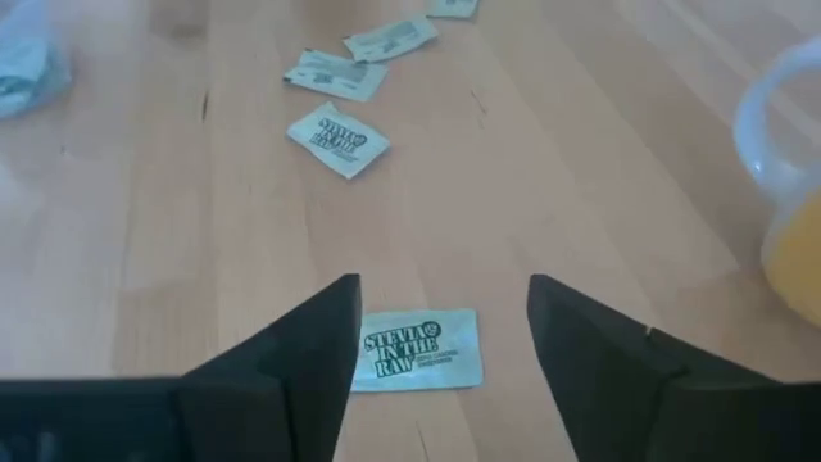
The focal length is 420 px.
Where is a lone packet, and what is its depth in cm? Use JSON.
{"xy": [420, 349], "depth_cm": 17.5}
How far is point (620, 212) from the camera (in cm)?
20.4
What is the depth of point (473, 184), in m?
0.22
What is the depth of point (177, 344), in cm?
18.4
